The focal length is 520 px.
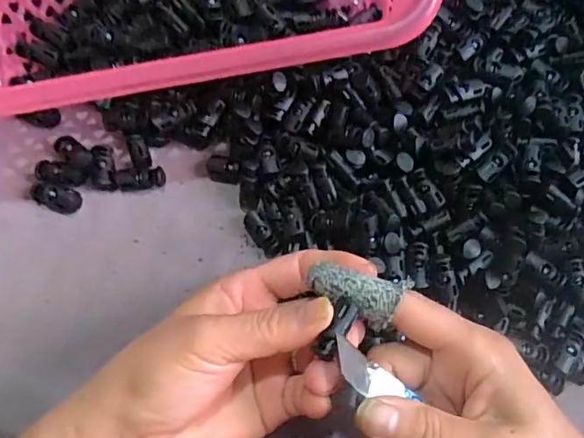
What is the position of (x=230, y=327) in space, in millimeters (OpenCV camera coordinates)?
(-25, 46, 229)

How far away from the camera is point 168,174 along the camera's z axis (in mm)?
353

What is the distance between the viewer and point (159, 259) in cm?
33.8

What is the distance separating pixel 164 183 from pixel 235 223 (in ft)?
0.171

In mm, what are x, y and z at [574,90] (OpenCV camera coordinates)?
(180, -82, 312)

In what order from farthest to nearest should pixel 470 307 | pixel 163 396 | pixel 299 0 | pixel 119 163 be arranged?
1. pixel 119 163
2. pixel 299 0
3. pixel 470 307
4. pixel 163 396

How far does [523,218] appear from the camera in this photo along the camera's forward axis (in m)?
0.289

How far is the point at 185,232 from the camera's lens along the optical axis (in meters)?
0.342

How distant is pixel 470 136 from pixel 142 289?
0.215 meters

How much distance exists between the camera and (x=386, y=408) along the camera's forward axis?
20.3 centimetres

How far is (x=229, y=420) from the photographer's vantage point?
0.246m

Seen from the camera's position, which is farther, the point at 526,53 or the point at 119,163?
the point at 119,163

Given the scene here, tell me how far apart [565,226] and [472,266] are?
0.061m

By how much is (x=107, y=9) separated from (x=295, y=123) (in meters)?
0.132

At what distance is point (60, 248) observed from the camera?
1.139 ft

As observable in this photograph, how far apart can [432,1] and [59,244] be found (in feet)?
0.848

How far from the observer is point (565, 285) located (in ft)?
0.916

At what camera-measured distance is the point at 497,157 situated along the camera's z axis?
0.978 feet

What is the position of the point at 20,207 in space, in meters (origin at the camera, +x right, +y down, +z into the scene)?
(-0.162, -0.006, 0.358)

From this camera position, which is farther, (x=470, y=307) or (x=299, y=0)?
(x=299, y=0)

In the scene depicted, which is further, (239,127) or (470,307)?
(239,127)

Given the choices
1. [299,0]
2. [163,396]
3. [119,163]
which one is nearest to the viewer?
[163,396]

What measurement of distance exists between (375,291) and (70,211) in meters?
0.215
